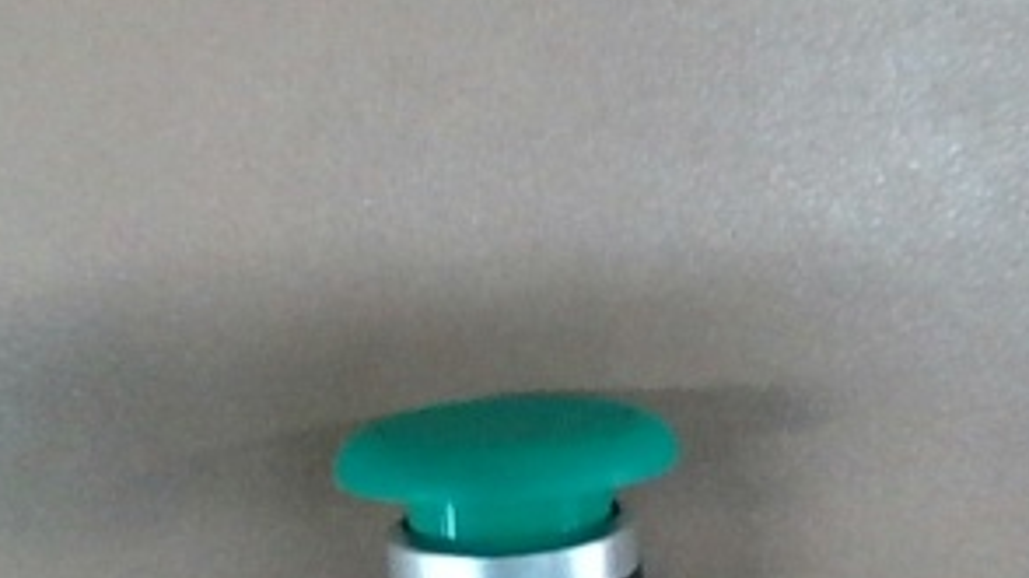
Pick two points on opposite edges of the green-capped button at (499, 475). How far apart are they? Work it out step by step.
Real size ~ 3.6 cm
Opposite edges: (360, 493), (676, 454)
Apparent size = sqrt((676 - 360)**2 + (493 - 454)**2) = 318 px
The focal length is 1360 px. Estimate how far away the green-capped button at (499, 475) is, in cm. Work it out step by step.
Depth = focal length * real size / apparent size = 1360 * 3.6 / 318 = 15.4 cm
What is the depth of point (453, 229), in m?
0.171
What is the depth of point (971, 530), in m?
0.171
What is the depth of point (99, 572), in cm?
17.7
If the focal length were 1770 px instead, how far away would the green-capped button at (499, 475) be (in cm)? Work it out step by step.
Depth = focal length * real size / apparent size = 1770 * 3.6 / 318 = 20.0 cm
